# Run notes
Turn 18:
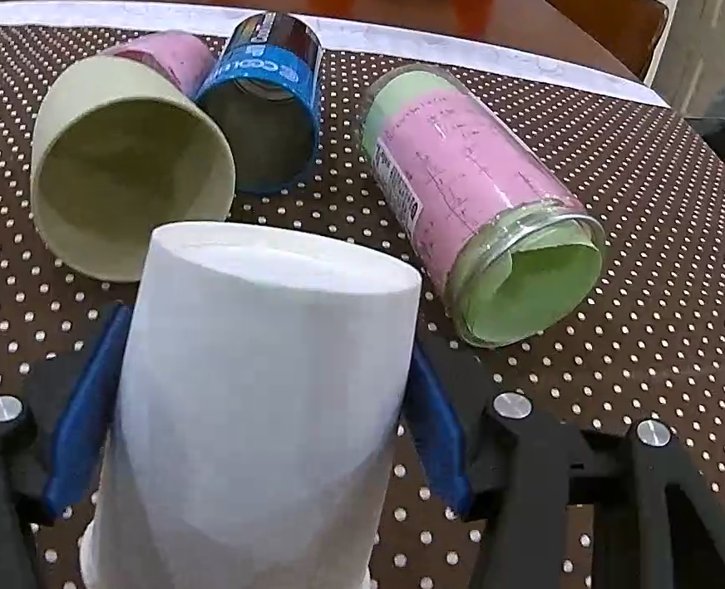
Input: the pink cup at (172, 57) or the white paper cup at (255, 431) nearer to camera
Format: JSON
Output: {"answer": "white paper cup"}
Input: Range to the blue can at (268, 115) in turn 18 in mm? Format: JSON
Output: {"answer_mm": 226}
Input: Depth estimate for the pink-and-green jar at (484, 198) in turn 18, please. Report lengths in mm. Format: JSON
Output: {"answer_mm": 183}
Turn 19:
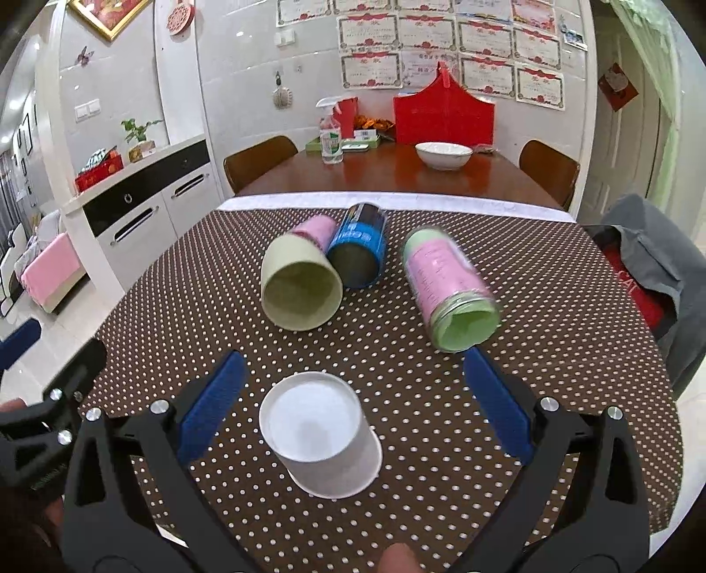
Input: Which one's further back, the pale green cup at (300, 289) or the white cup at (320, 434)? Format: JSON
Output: {"answer": "pale green cup"}
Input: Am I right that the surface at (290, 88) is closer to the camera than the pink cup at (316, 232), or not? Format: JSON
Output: {"answer": false}
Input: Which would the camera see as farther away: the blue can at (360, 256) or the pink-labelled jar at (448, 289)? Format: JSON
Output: {"answer": "blue can"}
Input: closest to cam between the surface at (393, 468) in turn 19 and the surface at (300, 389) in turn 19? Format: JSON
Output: {"answer": "surface at (300, 389) in turn 19"}
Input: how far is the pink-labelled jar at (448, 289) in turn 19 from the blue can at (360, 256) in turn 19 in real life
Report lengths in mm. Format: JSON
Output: {"answer_mm": 112}
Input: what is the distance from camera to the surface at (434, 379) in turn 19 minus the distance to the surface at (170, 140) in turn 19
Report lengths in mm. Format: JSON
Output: {"answer_mm": -1089}
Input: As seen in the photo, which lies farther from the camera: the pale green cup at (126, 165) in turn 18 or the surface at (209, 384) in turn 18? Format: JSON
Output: {"answer": "pale green cup at (126, 165) in turn 18"}
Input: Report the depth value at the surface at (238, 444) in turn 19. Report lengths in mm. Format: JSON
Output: {"answer_mm": 177}
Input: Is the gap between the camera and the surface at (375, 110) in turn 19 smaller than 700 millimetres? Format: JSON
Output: {"answer": false}
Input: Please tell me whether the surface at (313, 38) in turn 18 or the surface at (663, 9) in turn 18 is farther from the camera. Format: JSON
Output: {"answer": "surface at (663, 9) in turn 18"}
